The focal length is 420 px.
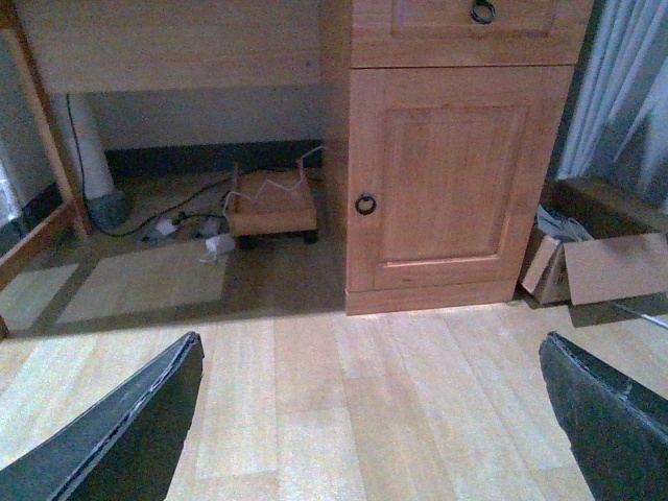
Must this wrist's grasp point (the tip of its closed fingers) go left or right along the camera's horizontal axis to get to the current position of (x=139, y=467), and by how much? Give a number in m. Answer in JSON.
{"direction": "left", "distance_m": 0.043}

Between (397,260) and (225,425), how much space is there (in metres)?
0.465

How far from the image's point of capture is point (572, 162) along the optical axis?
3.758 feet

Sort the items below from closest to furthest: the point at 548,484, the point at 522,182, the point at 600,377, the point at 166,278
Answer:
the point at 600,377 < the point at 548,484 < the point at 522,182 < the point at 166,278

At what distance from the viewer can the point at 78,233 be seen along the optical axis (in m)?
1.292

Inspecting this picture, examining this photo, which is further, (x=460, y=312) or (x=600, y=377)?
(x=460, y=312)

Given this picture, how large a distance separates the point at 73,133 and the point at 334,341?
0.961 meters

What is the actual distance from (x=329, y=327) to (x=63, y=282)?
0.741 meters

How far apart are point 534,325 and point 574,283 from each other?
0.420 feet

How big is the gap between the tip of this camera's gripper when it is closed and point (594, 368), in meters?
0.048

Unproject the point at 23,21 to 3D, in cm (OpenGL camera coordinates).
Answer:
(-69.5, 52.4, -92.3)

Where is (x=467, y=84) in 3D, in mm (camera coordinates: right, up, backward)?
(234, 303, -729)

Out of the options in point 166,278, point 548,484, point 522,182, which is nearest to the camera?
point 548,484

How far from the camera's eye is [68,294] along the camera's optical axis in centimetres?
106.0

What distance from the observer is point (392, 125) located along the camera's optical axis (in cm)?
75.1

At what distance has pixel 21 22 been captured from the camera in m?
0.931

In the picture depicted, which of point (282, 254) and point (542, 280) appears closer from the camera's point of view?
point (542, 280)

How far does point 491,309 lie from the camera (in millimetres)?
968

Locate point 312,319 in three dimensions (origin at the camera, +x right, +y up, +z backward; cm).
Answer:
(-5.0, -14.8, -95.7)

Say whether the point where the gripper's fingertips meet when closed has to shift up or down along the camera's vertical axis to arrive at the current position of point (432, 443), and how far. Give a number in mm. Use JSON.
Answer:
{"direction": "down", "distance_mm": 286}

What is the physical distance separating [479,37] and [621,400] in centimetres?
75.6

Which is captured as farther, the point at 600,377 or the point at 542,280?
the point at 542,280

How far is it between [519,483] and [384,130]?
615 millimetres

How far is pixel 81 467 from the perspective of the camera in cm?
6.2

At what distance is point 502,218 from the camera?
88.4 centimetres

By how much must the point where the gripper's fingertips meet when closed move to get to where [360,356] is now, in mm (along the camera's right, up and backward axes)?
(46, -185, -753)

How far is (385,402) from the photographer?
0.752 metres
